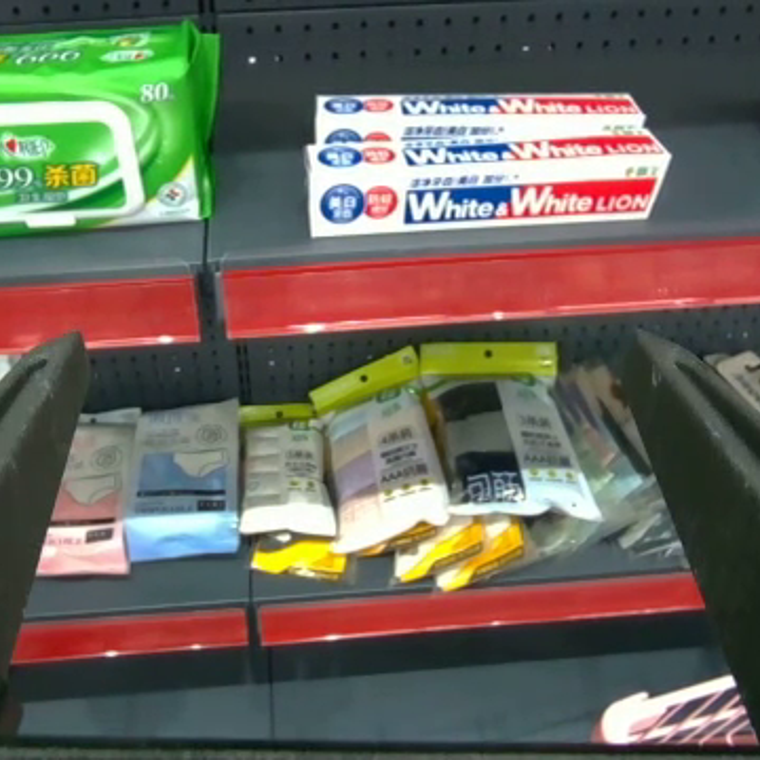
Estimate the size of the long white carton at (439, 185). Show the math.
True size ≈ 20.0 cm
Edges: (308, 192), (664, 173)
Size in the image = sqrt((664 - 308)^2 + (192 - 173)^2) = 357 px
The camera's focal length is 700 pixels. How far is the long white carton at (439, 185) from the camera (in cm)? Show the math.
Distance from the camera = focal length * true size / size in the image = 700 * 20.0 / 357 = 39.2 cm
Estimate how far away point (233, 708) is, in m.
0.94
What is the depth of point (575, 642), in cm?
98.3
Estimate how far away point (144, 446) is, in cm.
76.2
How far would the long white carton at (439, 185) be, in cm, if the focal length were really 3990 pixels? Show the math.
Distance from the camera = focal length * true size / size in the image = 3990 * 20.0 / 357 = 223.5 cm
